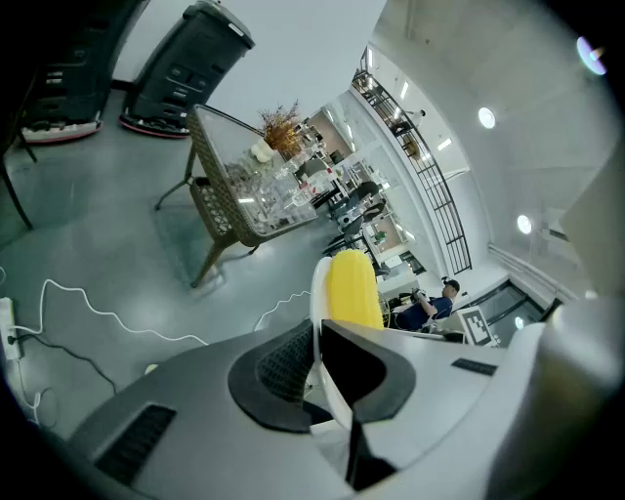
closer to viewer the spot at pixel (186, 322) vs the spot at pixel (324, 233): spot at pixel (186, 322)
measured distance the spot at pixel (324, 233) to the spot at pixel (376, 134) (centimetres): 383
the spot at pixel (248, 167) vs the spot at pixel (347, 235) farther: spot at pixel (347, 235)
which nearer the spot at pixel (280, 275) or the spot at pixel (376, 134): spot at pixel (280, 275)
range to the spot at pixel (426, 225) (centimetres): 406
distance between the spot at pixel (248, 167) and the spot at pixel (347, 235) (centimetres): 204
